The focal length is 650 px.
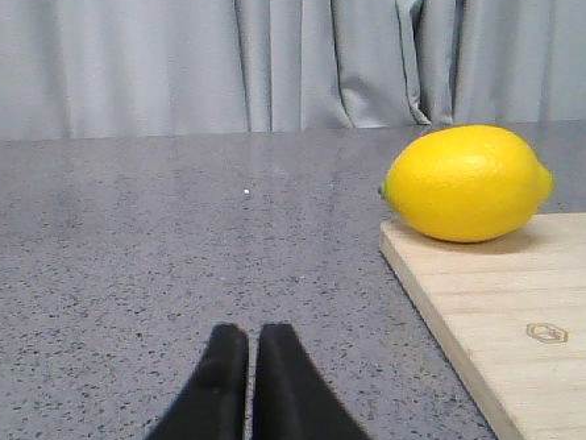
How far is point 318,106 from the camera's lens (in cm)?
71.2

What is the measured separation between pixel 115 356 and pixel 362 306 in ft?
0.43

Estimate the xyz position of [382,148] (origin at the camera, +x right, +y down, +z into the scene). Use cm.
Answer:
(8.9, -7.2, 65.2)

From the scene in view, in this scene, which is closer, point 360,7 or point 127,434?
point 127,434

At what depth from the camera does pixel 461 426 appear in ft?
0.87

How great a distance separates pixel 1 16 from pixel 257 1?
260mm

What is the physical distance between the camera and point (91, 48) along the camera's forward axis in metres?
0.68

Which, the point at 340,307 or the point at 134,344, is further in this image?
the point at 340,307

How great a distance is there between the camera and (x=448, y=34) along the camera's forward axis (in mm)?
697

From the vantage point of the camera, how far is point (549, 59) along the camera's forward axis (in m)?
0.76

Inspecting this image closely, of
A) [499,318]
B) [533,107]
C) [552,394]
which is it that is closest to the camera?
[552,394]

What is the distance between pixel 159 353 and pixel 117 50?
461mm

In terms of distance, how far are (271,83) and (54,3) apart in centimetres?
24.3

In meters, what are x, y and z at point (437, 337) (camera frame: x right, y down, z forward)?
(0.068, 0.055, 0.316)

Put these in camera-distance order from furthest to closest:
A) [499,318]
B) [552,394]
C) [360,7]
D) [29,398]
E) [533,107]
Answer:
[533,107]
[360,7]
[499,318]
[29,398]
[552,394]

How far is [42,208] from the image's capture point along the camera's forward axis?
1.607 feet

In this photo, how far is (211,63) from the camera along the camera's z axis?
0.68m

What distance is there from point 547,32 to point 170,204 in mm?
496

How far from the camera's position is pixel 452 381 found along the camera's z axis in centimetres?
29.3

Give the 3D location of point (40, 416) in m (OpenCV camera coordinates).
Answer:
(-0.104, 0.080, 0.267)

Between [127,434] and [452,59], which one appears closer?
[127,434]

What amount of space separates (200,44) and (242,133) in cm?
10.6

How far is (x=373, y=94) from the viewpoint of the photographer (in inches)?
28.39
